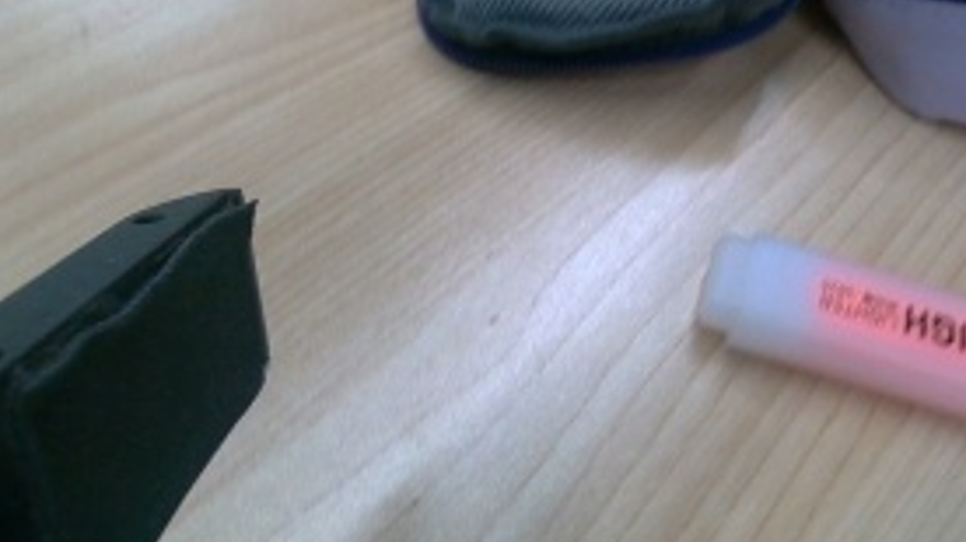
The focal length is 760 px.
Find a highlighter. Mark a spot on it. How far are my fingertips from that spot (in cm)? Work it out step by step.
Where the fingertips would meet: at (655, 241), depth ≈ 11.2 cm
Highlighter: at (806, 309), depth ≈ 15.3 cm
Ahead = object depth - fingertip depth = 15.3 - 11.2 = 4.1 cm
Right of the fingertips ≈ 3.4 cm
Down from the fingertips ≈ 1.4 cm
Distance = √(ahead² + right² + down²) = √(4.1² + 3.4² + 1.4²) = 5.5 cm
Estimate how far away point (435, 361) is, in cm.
15.6
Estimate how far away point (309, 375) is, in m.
0.152
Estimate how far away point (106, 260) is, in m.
0.067
